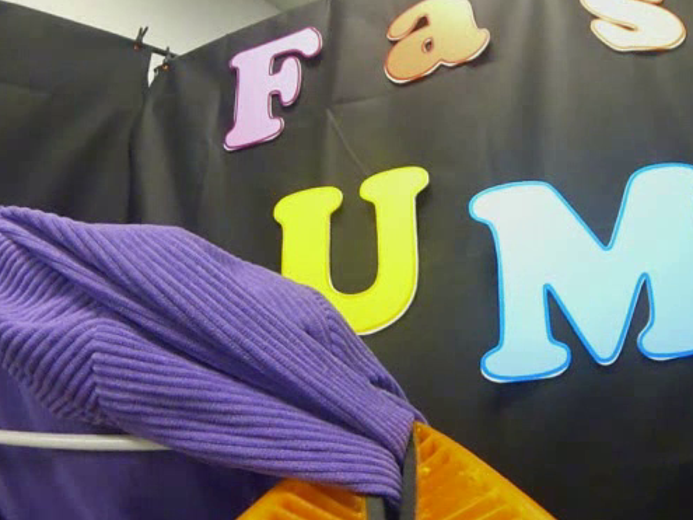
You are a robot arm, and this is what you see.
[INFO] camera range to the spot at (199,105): 44.5 inches
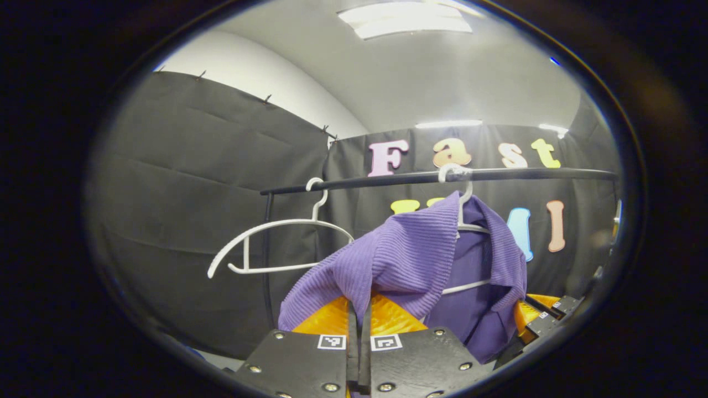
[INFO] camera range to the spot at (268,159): 37.2 inches
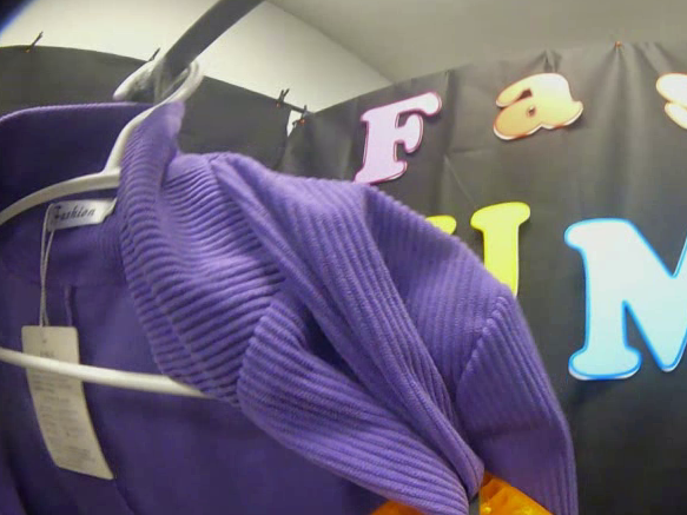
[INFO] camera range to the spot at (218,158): 5.8 inches
